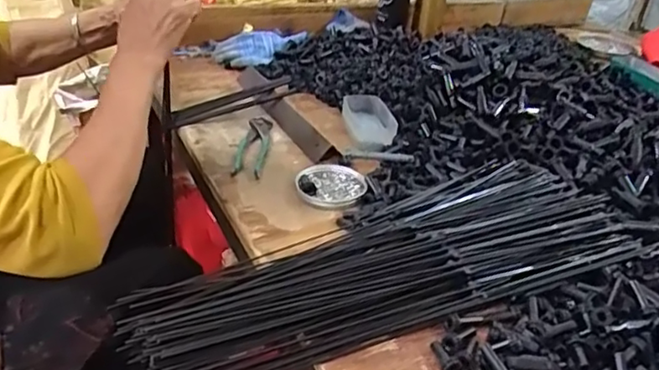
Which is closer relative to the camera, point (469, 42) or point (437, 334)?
point (437, 334)

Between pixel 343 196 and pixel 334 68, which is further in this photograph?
pixel 334 68

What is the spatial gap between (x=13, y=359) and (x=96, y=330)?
0.310ft

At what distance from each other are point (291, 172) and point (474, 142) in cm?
27.0

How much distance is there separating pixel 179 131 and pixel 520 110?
1.676 ft

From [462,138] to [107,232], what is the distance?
512mm

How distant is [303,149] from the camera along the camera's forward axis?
84.5 centimetres

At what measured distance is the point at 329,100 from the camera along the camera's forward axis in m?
0.978

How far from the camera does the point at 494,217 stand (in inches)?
26.44

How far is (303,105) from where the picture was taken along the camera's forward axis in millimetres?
975

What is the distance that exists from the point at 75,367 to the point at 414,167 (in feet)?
1.610

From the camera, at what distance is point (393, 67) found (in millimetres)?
1005

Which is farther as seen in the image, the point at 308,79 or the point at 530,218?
the point at 308,79

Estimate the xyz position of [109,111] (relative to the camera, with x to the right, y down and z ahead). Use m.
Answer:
(-0.224, -0.075, 0.613)

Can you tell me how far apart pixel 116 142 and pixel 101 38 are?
34.6 centimetres

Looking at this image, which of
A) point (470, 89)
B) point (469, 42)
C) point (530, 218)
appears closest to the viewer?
point (530, 218)

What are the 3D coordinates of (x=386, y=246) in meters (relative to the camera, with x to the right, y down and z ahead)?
(0.060, 0.064, 0.625)

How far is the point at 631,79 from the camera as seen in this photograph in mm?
1124

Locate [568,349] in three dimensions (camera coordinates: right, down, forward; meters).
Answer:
(0.213, 0.147, 0.536)

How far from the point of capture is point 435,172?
795mm

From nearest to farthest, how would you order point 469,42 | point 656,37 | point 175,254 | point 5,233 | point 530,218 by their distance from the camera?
point 5,233 < point 530,218 < point 175,254 < point 469,42 < point 656,37

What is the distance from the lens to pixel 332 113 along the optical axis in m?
0.962

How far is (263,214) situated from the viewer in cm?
71.3
